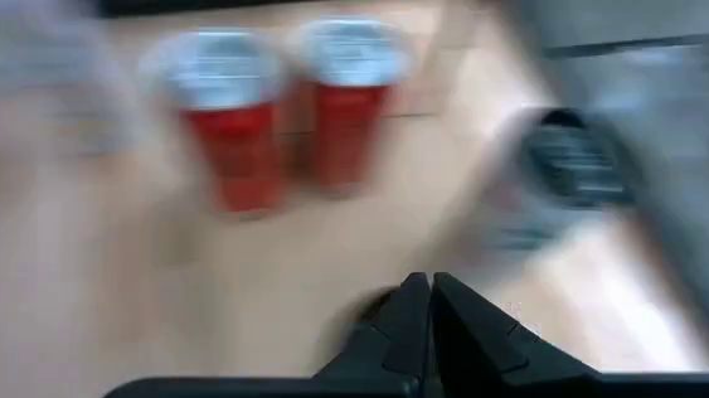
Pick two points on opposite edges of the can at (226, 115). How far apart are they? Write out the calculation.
True size: about 11.0 cm
Endpoints: (226, 29), (226, 209)
Size in pixels = 209 - 29 = 180 px
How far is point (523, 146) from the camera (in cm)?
17.9
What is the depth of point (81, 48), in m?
0.28
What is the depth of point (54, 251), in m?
0.30
